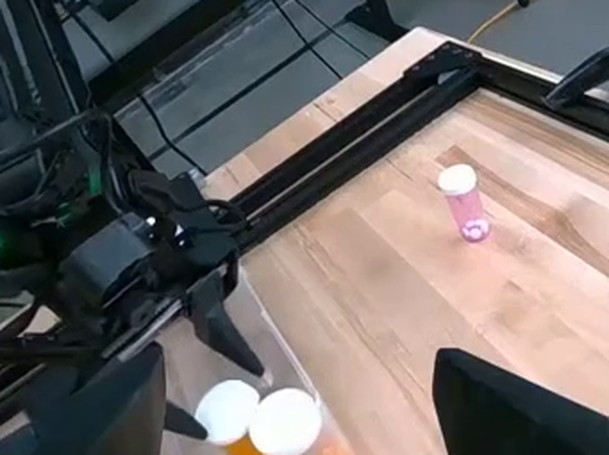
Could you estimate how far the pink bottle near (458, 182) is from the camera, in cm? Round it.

Depth: 43 cm.

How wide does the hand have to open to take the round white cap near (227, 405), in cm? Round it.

Around 4 cm, I'd say.

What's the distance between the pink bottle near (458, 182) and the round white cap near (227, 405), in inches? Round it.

Somewhere around 9 in.

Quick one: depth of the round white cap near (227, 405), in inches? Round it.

Its depth is about 15 in.

